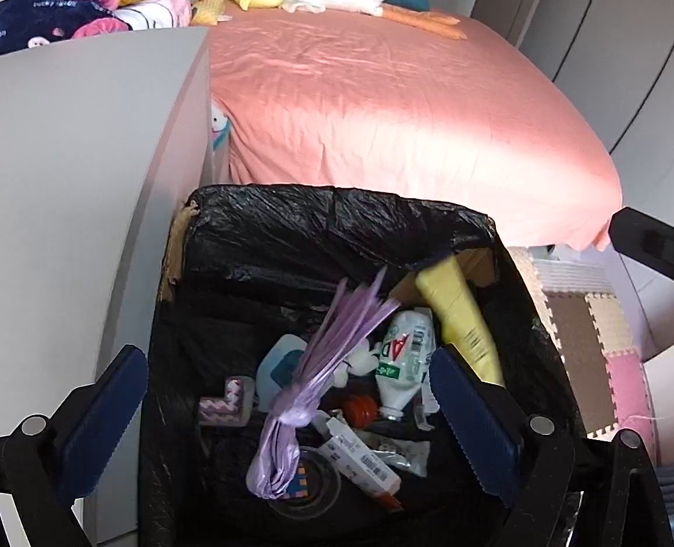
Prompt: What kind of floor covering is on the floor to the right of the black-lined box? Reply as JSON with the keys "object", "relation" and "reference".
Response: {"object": "interlocking foam mat tiles", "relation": "on", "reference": "floor"}

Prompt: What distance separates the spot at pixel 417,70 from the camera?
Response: The camera is 989 mm from the spot at pixel 417,70.

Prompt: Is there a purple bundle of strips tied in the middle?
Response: Yes, there is.

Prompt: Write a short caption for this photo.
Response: Gripper view over assorted items in a lined box

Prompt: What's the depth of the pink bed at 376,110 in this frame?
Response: Roughly 810 mm.

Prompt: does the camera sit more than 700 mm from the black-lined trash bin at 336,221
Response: No.

